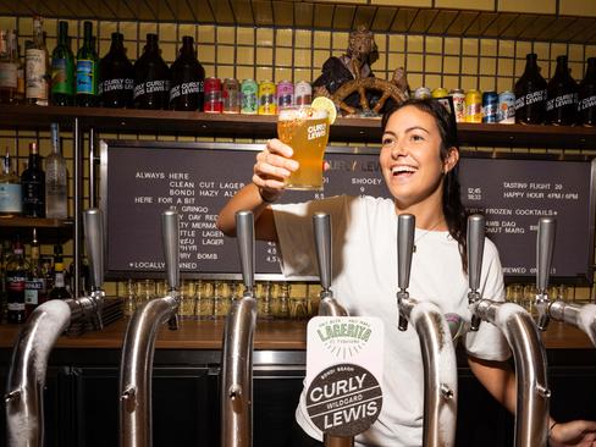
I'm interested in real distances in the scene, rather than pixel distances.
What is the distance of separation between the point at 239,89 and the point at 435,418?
1893 millimetres

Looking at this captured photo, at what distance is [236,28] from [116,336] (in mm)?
1430

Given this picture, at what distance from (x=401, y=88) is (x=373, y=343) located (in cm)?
176

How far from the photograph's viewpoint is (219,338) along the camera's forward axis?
187 centimetres

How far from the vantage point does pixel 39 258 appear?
2.29 meters

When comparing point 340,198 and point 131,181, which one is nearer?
point 340,198

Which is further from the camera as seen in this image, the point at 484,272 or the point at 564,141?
the point at 564,141

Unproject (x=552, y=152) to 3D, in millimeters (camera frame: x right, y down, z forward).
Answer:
(1237, -348, 2327)

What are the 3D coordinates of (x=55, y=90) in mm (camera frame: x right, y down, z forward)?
(-965, -531, 2073)

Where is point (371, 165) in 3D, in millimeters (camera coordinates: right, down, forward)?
(344, -269, 2283)

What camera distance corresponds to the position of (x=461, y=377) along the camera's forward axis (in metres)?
1.83

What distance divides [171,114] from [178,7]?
0.49 meters

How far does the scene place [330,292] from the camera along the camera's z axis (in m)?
0.61

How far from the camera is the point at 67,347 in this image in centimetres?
187

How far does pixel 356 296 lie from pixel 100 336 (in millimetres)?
1154

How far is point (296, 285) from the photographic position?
2354 millimetres

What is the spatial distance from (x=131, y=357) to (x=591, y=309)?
1.50 ft

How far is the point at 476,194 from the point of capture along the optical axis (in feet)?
7.57

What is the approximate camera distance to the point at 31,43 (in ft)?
7.13

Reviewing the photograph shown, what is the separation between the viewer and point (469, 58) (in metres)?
2.33

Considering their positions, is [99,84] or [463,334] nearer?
[463,334]
